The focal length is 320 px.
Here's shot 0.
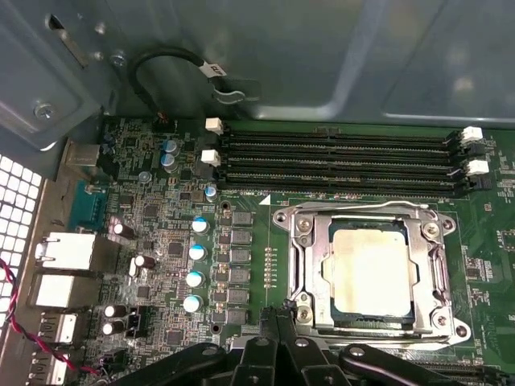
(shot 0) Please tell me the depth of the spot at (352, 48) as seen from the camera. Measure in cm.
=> 14.7 centimeters
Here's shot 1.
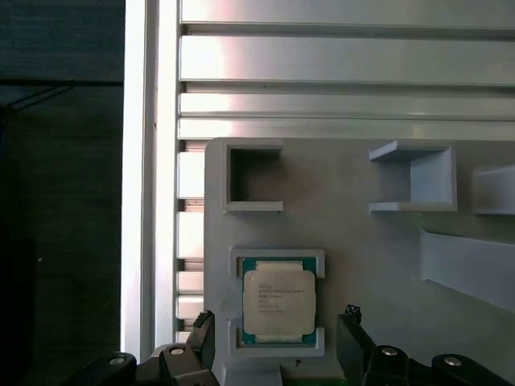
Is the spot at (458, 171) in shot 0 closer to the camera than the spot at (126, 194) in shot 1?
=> yep
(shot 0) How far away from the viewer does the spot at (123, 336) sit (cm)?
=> 15.7 centimeters
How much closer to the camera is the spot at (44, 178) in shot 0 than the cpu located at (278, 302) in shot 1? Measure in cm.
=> 3.5 centimeters
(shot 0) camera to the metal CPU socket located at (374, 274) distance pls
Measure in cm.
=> 16.6 centimeters
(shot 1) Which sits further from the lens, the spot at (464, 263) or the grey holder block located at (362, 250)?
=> the grey holder block located at (362, 250)
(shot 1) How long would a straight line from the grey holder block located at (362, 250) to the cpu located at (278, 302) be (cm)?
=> 6.5 centimeters
